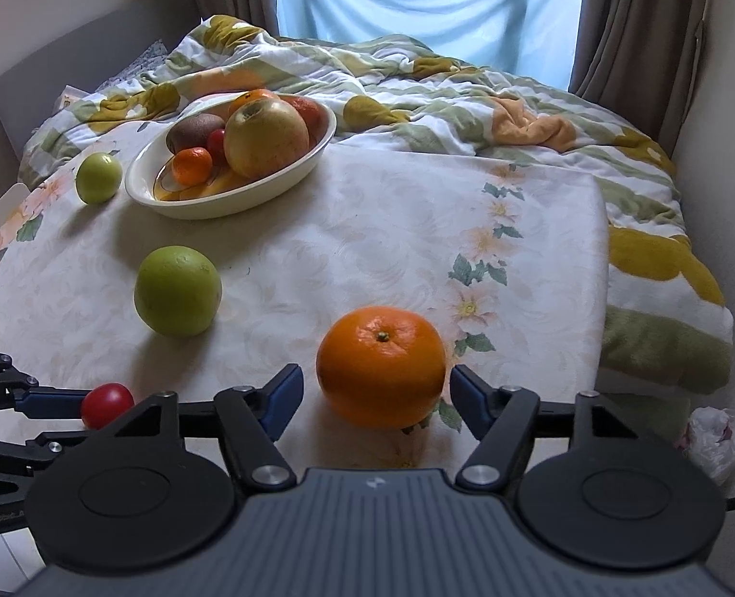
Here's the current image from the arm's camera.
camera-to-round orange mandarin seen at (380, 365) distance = 123 mm.
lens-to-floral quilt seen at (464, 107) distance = 641 mm.
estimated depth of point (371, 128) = 661 mm.
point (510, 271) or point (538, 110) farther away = Point (538, 110).
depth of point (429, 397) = 126 mm.
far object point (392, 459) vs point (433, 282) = Point (433, 282).
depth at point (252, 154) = 242 mm.
